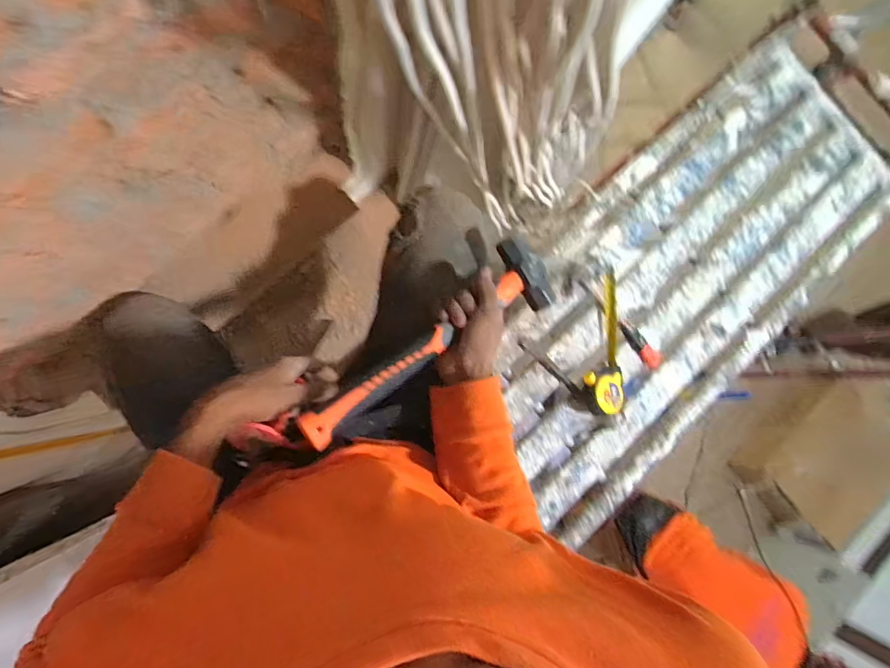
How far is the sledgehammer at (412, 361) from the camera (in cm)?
55.3
